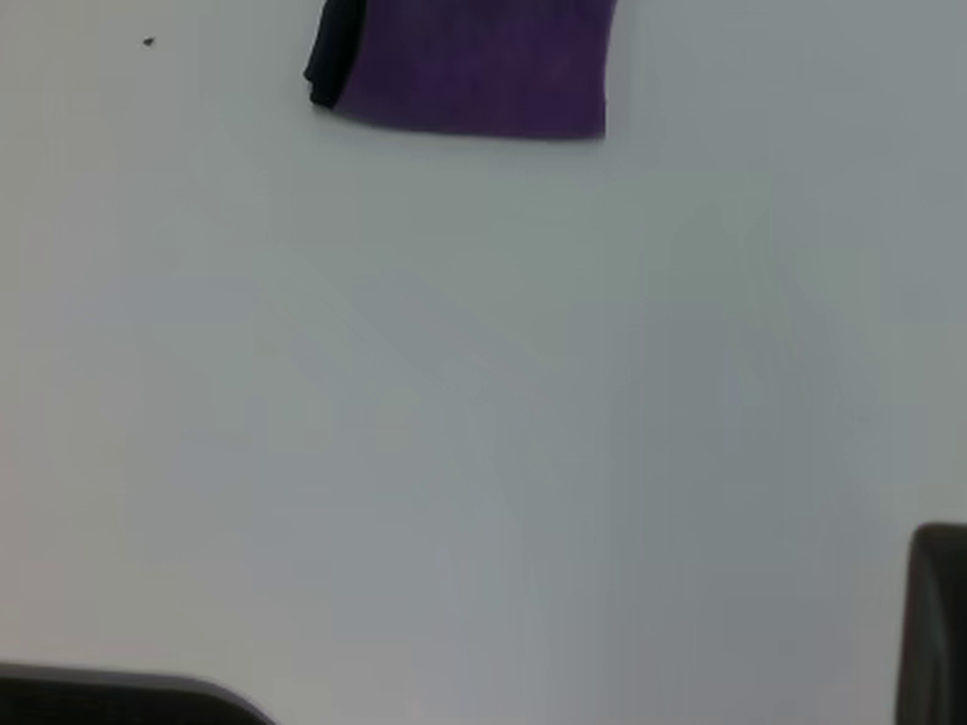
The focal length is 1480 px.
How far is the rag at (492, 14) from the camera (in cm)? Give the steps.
True size ≈ 11.2 cm
Edge pixels: (326, 1), (611, 24)
Size in pixels = √((611 − 326)² + (24 − 1)²) = 286 px
Distance = focal length × true size ÷ size in pixels = 1480 × 11.2 ÷ 286 = 58.0 cm
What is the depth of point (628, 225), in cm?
54.0
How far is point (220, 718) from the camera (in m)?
0.452
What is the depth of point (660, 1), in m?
0.595
